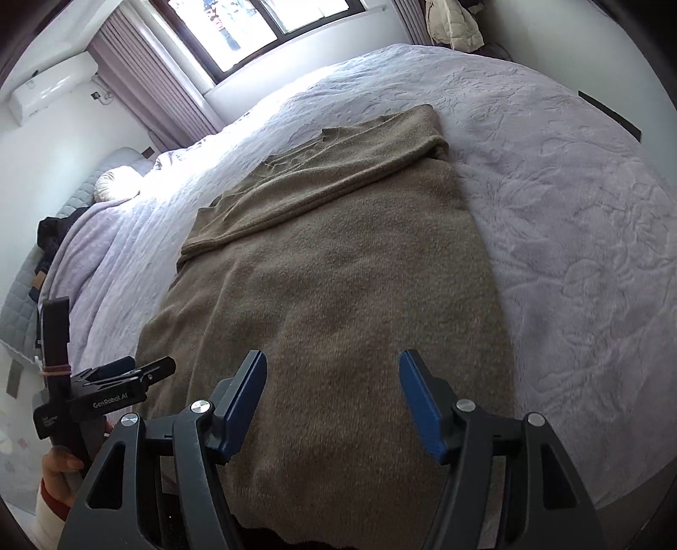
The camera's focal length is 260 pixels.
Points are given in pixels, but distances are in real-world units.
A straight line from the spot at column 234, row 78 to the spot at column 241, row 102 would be 0.2 m long.
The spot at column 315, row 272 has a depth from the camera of 0.2 m.
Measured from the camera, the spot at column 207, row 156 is 1.0 m away.
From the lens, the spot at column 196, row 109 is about 1.5 m away.
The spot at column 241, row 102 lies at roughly 1.6 m from the camera.
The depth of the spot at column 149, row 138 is 1.7 m.
